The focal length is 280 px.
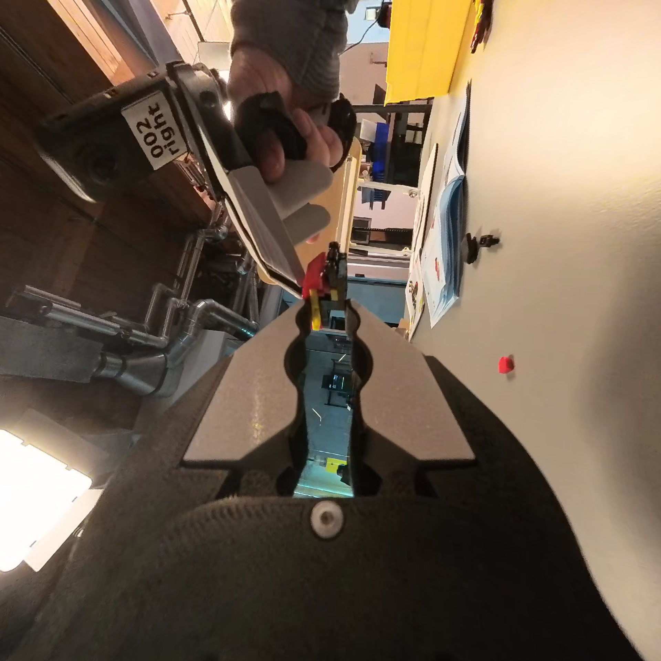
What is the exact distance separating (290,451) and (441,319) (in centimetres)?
27.0

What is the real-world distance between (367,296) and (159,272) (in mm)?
3016

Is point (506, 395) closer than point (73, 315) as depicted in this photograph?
Yes

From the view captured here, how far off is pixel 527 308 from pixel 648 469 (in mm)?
80

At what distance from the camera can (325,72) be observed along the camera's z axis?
0.593ft

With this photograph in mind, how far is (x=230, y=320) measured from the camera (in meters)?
3.385

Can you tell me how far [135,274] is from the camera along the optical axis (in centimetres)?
271.6

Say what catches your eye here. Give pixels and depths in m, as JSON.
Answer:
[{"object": "lego build", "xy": [327, 282], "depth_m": 0.124}]

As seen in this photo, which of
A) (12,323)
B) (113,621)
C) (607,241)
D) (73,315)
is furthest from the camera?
(73,315)

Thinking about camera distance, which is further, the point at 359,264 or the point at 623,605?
the point at 359,264

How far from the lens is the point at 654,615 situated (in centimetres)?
6.3

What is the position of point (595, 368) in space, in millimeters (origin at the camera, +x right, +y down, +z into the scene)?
(85, 12, 89)

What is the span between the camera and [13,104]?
74.42 inches

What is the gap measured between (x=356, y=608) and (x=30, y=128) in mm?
3242

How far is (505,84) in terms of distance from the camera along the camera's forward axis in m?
0.202

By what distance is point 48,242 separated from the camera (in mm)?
2132

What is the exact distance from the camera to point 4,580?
1.572 metres

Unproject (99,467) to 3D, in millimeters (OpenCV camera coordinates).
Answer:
(-645, 382, 775)
